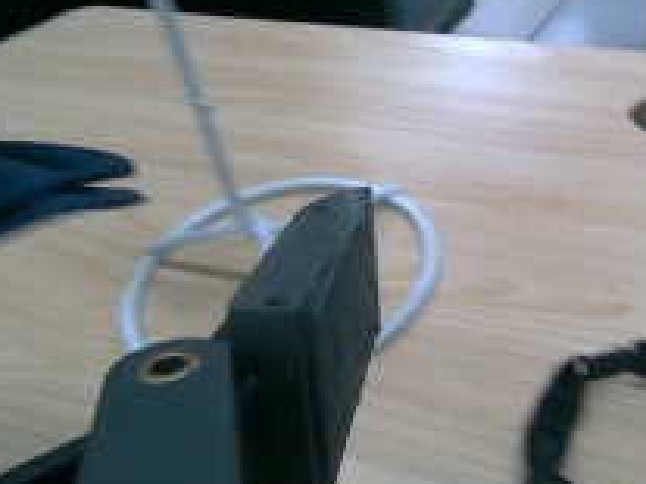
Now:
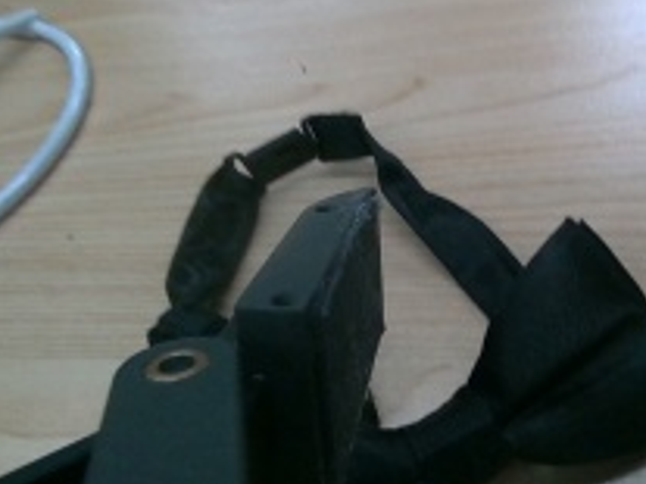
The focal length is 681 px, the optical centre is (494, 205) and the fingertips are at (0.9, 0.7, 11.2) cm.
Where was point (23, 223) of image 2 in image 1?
[392, 359]
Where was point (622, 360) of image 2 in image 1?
out of view
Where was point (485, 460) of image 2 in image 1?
out of view
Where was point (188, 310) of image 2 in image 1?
[549, 473]
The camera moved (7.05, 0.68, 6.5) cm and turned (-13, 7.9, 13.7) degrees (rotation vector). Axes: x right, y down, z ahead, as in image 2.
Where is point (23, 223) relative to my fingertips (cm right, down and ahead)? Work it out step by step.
Match in image 1: (392, 359)
Lens distortion: small
Corrected for the turn = (392, 359) rotated by (13, -7.9, -13.7) degrees = (320, 236)
Shift in x = 320 - 23 = 297 px
Pixels from centre = 320 - 494 = -174 px
Depth = (focal length * move right - pixels from centre * move ahead) / shift = (681 * 7.05 - (-174) * 6.5) / 297 = (4801.05 - (-1131)) / 297 = 5932.05 / 297 = 20.0 cm
Right of the camera: about -14.0 cm
Down from the camera: about 0.5 cm
From the fingertips = (right, down, depth) - fingertips = (-14.0, 0.5, 20.0) - (0.9, 0.7, 11.2) = (-14.9, -0.2, 8.8) cm
Is that point where the fingertips would close? no
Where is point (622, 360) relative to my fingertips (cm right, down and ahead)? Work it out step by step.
Match in image 1: out of view, so can't triangulate
Estimated depth: about 13.1 cm
Right of the camera = (x - centre x) * depth / focal length = (622 - 494) * 13.1 / 681 = 2.5 cm
Down from the camera = (y - centre y) * depth / focal length = (360 - 205) * 13.1 / 681 = 3.0 cm
From the fingertips = (right, down, depth) - fingertips = (2.5, 3.0, 13.1) - (0.9, 0.7, 11.2) = (1.6, 2.3, 1.9) cm
Is that point where the fingertips would close? no
